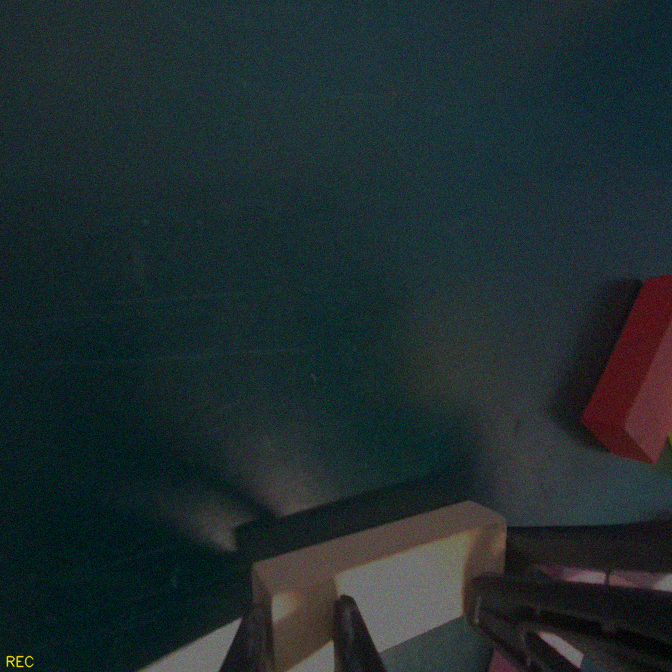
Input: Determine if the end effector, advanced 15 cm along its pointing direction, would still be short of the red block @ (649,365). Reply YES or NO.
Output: NO
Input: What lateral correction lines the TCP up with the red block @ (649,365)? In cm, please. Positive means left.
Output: -12.5
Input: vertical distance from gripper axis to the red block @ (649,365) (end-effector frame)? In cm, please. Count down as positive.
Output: -2.9
